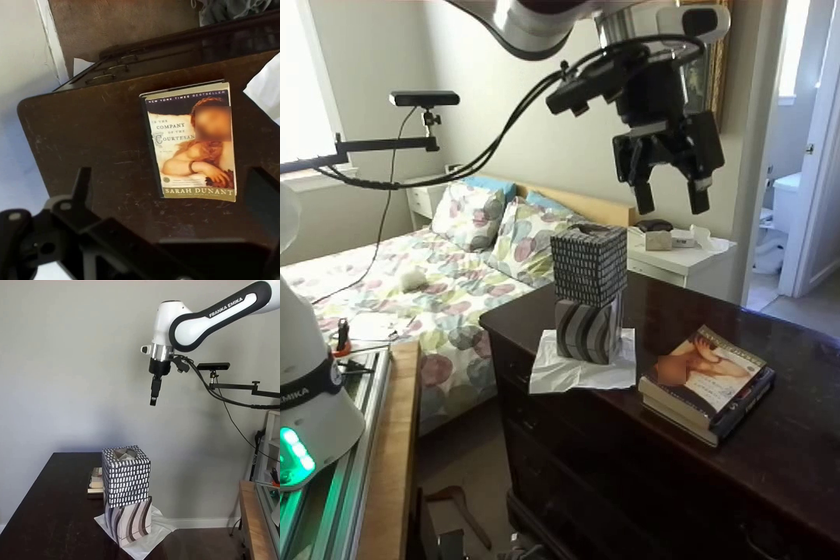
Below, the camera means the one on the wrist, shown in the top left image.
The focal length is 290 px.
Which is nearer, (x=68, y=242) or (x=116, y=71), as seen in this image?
(x=68, y=242)

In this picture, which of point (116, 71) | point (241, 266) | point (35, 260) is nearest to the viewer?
point (241, 266)

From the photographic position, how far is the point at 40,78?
3.875 feet

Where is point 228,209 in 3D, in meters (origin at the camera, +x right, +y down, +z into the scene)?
(0.181, 0.144, 0.605)

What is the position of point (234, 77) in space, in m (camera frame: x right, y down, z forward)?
(0.155, -0.103, 0.487)

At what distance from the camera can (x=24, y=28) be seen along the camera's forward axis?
112.2 centimetres

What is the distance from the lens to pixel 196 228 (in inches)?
25.19

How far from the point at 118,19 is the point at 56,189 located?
2.914 ft

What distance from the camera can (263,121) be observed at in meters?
0.51

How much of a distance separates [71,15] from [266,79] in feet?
3.53

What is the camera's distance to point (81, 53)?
1.36 m

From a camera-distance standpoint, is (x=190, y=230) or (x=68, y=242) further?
(x=190, y=230)

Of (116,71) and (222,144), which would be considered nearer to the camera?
(222,144)

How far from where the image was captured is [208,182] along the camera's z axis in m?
0.55

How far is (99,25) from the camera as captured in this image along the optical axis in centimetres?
128.9

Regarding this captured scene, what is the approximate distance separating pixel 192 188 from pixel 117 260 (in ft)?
1.61

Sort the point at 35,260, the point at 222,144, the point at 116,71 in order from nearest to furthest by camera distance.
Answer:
the point at 35,260 < the point at 222,144 < the point at 116,71

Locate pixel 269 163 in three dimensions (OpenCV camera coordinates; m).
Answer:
(0.238, 0.043, 0.546)

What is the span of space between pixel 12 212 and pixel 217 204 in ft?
1.80

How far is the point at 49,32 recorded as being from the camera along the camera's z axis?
1.31 m

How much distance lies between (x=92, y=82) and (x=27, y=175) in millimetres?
544

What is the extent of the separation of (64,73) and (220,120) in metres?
1.09

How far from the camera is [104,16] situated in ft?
4.16
